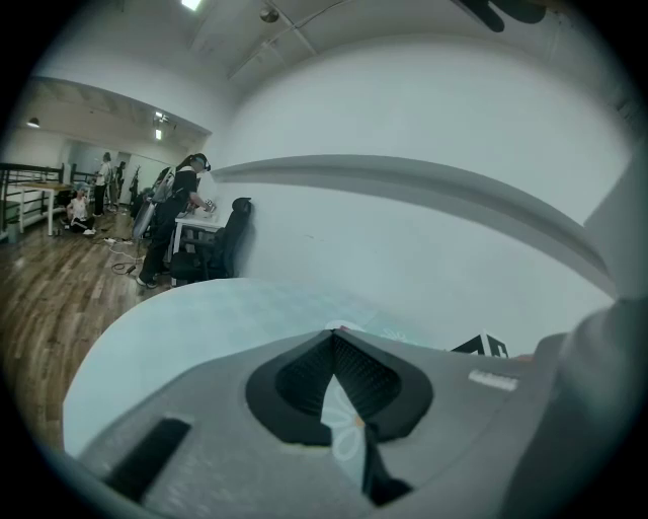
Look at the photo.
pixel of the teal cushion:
no teal cushion in this image
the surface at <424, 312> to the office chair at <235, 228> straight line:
161 cm
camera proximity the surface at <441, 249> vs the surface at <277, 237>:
the surface at <441, 249>
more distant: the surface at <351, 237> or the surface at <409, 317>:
the surface at <351, 237>
